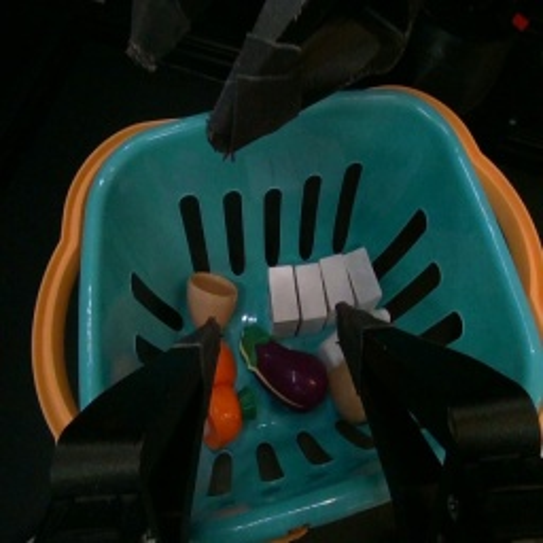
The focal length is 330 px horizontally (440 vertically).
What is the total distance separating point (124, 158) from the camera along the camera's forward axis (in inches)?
7.94

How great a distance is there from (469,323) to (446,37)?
0.21 meters

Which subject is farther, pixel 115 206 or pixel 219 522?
pixel 115 206

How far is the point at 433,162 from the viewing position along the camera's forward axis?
235mm

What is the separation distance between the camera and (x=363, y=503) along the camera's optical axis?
5.92 inches

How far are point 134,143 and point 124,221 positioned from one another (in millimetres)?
38

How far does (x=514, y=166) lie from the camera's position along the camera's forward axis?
1.283 ft

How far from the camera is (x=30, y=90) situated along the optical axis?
14.73 inches

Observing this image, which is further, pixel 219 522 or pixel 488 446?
pixel 219 522

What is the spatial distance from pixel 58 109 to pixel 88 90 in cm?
3.7

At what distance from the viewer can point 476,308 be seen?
0.21 meters

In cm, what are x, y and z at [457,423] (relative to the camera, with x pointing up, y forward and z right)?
(-2.4, 7.1, 4.0)

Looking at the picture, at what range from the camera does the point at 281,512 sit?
14.7cm

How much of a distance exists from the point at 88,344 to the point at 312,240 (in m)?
0.20

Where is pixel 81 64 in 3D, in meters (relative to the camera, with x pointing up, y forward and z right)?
(0.192, 0.401, -0.233)

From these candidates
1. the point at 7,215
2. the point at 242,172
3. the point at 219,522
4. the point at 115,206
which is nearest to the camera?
the point at 219,522

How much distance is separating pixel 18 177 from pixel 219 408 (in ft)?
0.96

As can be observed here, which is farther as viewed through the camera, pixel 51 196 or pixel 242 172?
pixel 51 196

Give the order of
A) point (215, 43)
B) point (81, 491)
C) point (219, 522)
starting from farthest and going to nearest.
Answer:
point (215, 43)
point (219, 522)
point (81, 491)

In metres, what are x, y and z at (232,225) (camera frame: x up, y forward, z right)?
(0.030, 0.277, -0.033)

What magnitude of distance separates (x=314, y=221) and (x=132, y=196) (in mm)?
152

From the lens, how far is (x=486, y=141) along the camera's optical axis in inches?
15.25

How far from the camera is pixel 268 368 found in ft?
0.87
